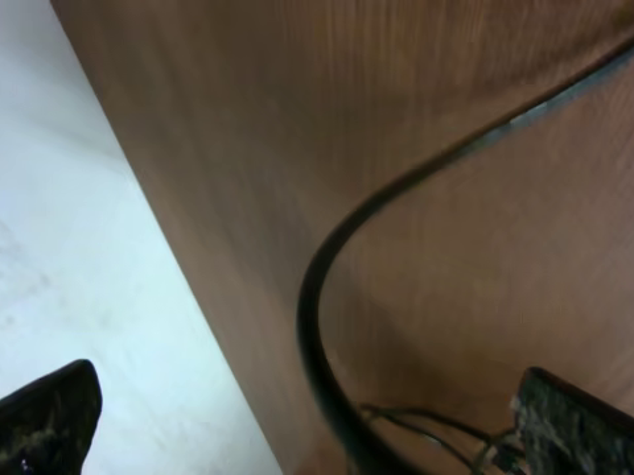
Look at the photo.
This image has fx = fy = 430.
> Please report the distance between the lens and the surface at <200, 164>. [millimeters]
Maybe 328 millimeters.
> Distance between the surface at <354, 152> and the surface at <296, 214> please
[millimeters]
~84 millimeters
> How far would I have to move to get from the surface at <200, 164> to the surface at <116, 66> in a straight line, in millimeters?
About 87 millimeters.
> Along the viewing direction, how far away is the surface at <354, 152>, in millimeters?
Depth: 239 millimeters.
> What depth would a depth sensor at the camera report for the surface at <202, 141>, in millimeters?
Somewhere near 306 millimeters.
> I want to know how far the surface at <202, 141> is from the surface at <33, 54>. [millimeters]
Just about 129 millimeters.
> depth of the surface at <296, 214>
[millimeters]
Close to 309 millimeters.
